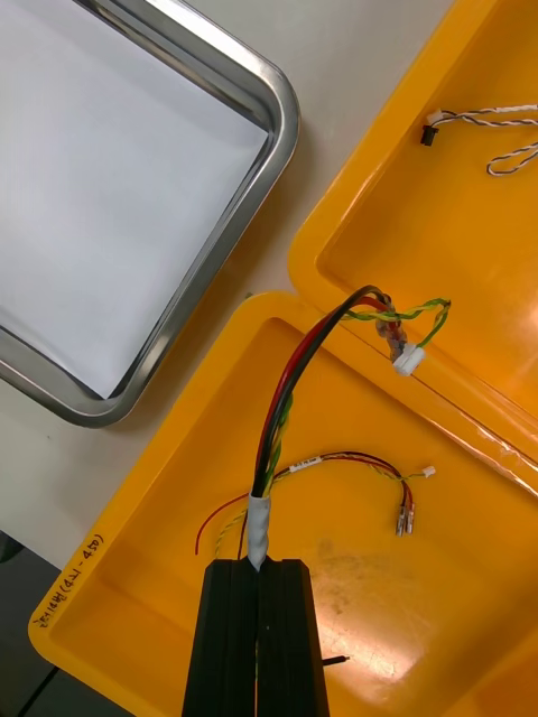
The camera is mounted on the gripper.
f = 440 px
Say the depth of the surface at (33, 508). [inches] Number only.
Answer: 14
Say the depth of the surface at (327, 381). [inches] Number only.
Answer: 12
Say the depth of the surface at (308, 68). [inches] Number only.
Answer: 11
